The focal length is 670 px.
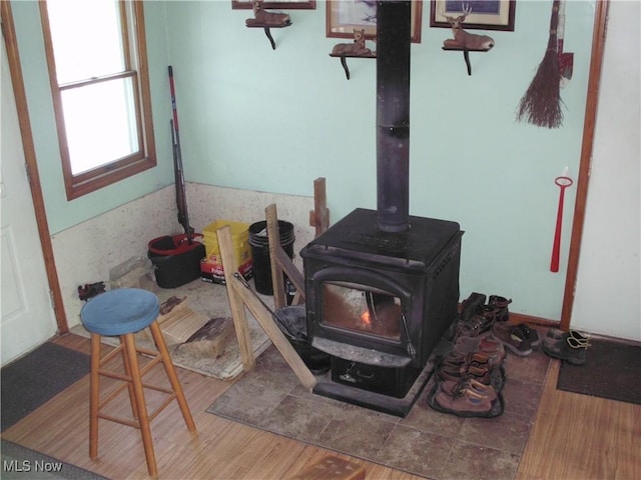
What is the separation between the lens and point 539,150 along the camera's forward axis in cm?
361

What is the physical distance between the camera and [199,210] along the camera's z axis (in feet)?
15.6

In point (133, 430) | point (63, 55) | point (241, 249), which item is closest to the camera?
point (133, 430)

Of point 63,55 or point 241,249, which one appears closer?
point 63,55

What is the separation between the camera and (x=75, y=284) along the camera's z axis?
3.97 m

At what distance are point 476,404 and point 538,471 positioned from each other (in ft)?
1.41

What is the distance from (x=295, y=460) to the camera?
293 centimetres

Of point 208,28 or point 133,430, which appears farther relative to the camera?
point 208,28

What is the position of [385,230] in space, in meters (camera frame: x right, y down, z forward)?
(0.32, -0.05, 3.28)

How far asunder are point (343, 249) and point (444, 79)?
49.2 inches

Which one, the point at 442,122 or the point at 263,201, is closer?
the point at 442,122

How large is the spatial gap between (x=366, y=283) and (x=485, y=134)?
4.02 feet

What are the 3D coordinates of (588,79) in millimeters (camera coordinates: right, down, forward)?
(1364, -818, 3393)

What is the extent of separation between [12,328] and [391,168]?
2210 millimetres

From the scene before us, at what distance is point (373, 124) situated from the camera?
156 inches

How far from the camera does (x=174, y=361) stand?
12.0 ft

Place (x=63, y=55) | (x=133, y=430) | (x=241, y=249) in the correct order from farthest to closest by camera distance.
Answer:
(x=241, y=249) > (x=63, y=55) > (x=133, y=430)

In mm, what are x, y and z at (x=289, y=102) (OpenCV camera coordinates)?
(-192, -864, 4180)

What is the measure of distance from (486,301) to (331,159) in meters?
1.29

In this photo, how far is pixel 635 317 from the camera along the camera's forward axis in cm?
370

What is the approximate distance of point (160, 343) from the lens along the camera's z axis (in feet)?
9.28

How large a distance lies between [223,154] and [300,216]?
0.69 m

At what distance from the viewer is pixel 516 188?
12.2 ft
